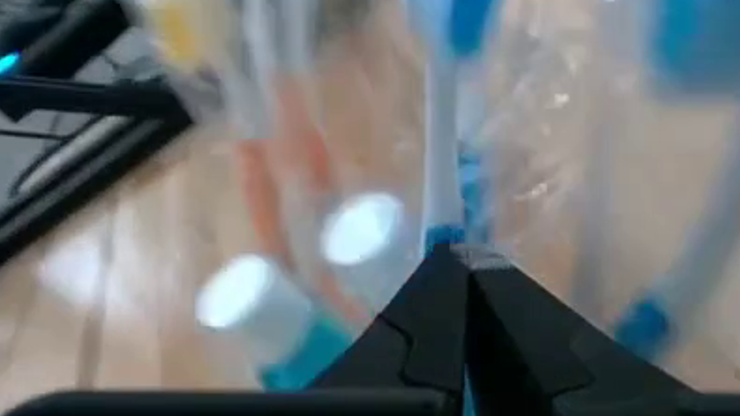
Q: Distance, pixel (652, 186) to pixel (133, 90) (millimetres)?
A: 413 mm.
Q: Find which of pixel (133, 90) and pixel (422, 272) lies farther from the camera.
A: Pixel (133, 90).
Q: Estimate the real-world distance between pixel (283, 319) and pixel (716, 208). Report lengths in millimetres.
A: 153 mm.
